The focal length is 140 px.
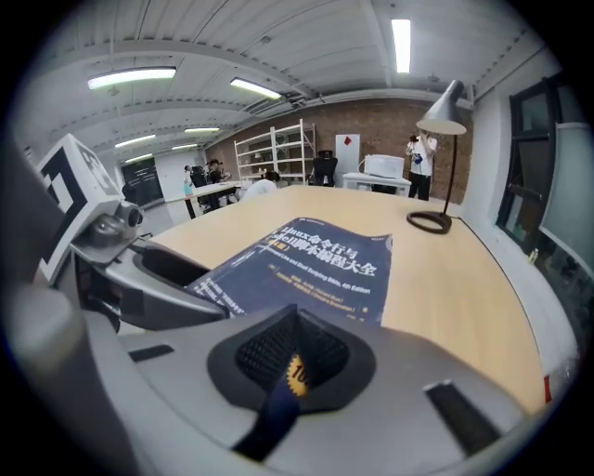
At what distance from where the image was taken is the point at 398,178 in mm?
1386

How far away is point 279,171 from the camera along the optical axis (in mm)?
4351

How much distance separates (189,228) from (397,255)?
62.0cm

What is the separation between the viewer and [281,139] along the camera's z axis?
12.661 ft

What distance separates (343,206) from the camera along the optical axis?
51.6cm

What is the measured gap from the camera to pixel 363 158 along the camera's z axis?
2.957 meters

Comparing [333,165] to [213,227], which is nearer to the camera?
[213,227]

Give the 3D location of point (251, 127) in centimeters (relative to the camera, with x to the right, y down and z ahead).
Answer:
(-167.0, -410.3, 435.1)

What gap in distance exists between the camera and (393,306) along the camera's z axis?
15.4 centimetres

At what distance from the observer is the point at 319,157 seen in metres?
2.445

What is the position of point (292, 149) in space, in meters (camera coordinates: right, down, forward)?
(-0.084, -2.696, 3.888)

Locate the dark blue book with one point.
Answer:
(316, 264)

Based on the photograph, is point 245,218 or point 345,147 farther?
point 345,147

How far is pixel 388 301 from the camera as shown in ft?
0.533

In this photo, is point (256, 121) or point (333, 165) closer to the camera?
point (333, 165)

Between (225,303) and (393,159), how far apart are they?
1.911m

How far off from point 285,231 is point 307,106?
4.401 m

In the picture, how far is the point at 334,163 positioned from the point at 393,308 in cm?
289.9
